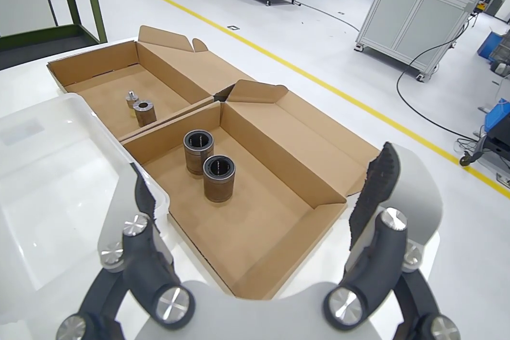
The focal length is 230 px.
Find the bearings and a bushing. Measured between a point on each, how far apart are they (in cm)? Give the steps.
Bearings: at (200, 150), depth ≈ 39.2 cm
Bushing: at (142, 114), depth ≈ 46.3 cm
Gap across the image ≈ 15.8 cm
Depth gap = 46.3 - 39.2 = 7.1 cm
Distance = √(gap across the image² + depth gap²) = √(15.8² + 7.1²) = 17.3 cm
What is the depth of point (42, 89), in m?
0.520
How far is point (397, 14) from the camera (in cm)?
245.0
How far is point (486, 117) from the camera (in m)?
2.115
